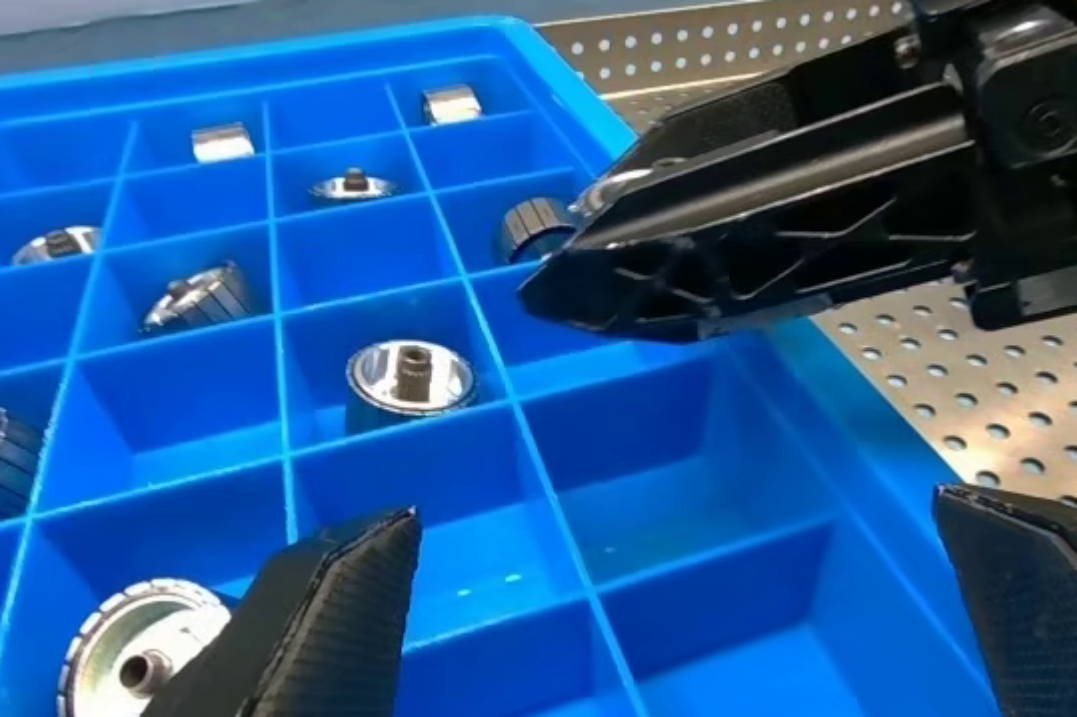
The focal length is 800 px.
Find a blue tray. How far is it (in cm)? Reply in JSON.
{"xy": [692, 664], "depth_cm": 18.0}
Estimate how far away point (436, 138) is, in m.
0.30
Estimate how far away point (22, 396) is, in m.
0.20
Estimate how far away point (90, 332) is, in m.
0.21
